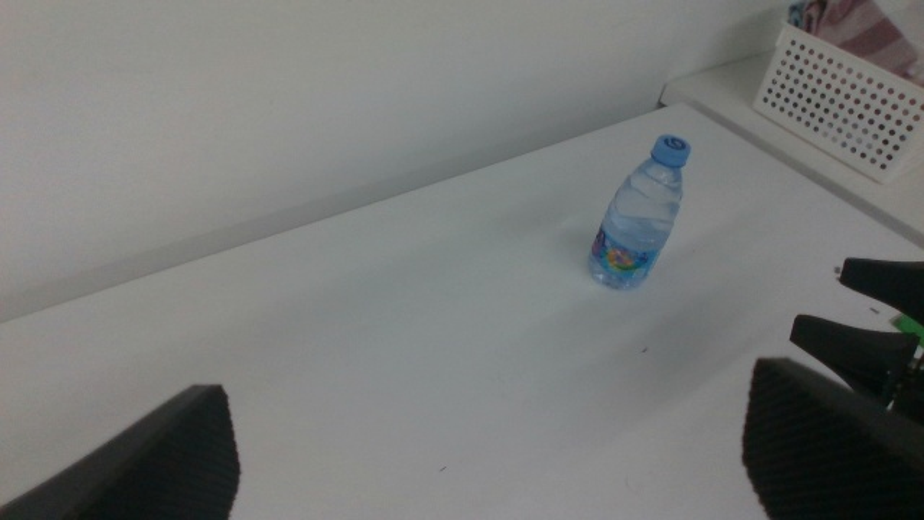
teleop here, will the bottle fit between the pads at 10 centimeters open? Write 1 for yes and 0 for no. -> 1
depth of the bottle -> About 61.4 centimeters.
